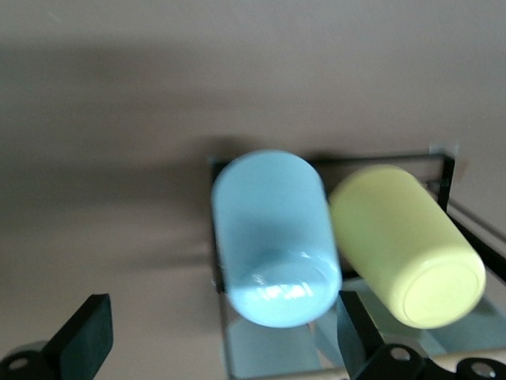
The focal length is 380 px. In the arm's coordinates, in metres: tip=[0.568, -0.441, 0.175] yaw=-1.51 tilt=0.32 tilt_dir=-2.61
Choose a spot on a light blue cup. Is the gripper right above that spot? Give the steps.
Light blue cup: pixel (271, 235)
Spot straight below the gripper: (213, 205)
Gap right in the picture: about 0.027 m
Gap up in the picture: about 0.005 m, ignoring height (the point only appears below the landing spot because of the viewpoint)
Picture right, in the arm's axes = (cos(yaw), sin(yaw)) = (cos(-1.51), sin(-1.51)) = (0.061, -0.998)
Picture up, in the arm's axes = (-sin(yaw), cos(yaw)) = (0.998, 0.061)
Move = gap right * picture right + gap up * picture up = 0.027 * (0.061, -0.998) + 0.005 * (0.998, 0.061) = (0.007, -0.027) m
New position = tip + move = (0.568, -0.441) + (0.007, -0.027) = (0.575, -0.468) m
Length of the move = sqrt(0.007^2 + (-0.027)^2) = 0.028 m
Lined up (within 0.02 m)? 0.028 >= 0.02, so no
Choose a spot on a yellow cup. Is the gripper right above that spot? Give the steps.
Yellow cup: pixel (404, 246)
Spot straight below the gripper: (213, 205)
Gap right in the picture: about 0.103 m
Gap up in the picture: about -0.009 m
Picture right, in the arm's axes = (cos(yaw), sin(yaw)) = (cos(-1.51), sin(-1.51)) = (0.061, -0.998)
Picture up, in the arm's axes = (-sin(yaw), cos(yaw)) = (0.998, 0.061)
Move = gap right * picture right + gap up * picture up = 0.103 * (0.061, -0.998) + (-0.009) * (0.998, 0.061) = (-0.003, -0.103) m
New position = tip + move = (0.568, -0.441) + (-0.003, -0.103) = (0.565, -0.544) m
Length of the move = sqrt((-0.003)^2 + (-0.103)^2) = 0.103 m
Lined up (within 0.02 m)? 0.103 >= 0.02, so no
